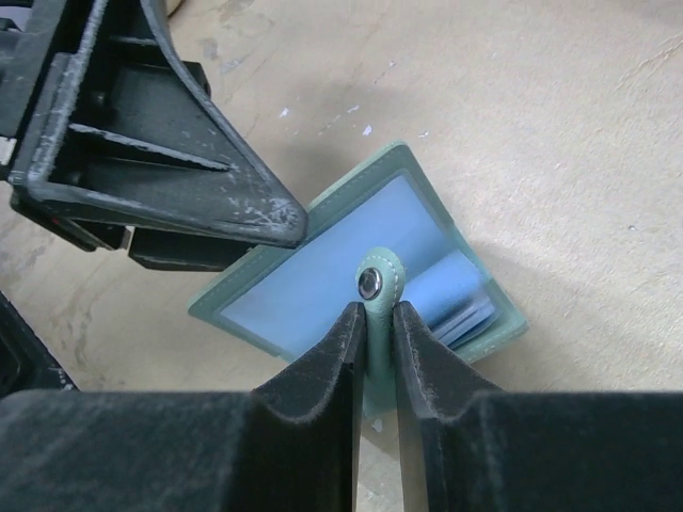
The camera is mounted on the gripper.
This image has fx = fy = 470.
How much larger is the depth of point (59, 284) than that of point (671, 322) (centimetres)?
20.5 cm

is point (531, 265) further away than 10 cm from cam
yes

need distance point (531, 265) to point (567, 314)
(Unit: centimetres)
2.6 cm

